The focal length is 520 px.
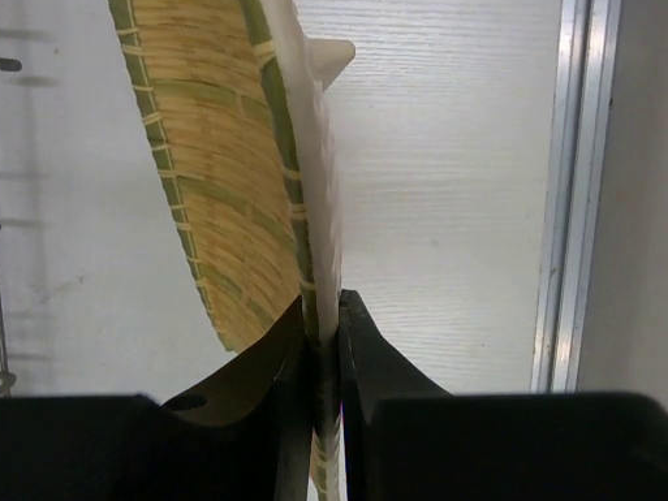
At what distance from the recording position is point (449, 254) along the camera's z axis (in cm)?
31.1

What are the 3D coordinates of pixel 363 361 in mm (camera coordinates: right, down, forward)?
(5, 20, 92)

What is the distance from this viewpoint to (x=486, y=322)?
32.0cm

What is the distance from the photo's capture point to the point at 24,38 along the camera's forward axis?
29.0 centimetres

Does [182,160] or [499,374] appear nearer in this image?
[182,160]

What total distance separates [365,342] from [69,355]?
11.81 inches

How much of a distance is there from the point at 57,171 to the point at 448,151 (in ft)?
0.761

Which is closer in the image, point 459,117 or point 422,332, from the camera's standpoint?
point 459,117

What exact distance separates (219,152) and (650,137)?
23.6cm

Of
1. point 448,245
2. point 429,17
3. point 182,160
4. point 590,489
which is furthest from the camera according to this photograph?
point 448,245

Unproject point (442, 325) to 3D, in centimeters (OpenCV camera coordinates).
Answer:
(6.8, 4.7, 32.2)

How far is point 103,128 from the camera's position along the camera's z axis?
301 millimetres

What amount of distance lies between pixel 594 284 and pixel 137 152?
294 mm

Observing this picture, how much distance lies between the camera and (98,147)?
0.304 m

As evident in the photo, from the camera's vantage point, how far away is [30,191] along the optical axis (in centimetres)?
31.2

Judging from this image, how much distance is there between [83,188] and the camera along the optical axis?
31.0 cm

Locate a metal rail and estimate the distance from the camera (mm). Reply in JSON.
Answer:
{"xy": [573, 155], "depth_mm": 313}

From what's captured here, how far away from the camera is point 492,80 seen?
286mm
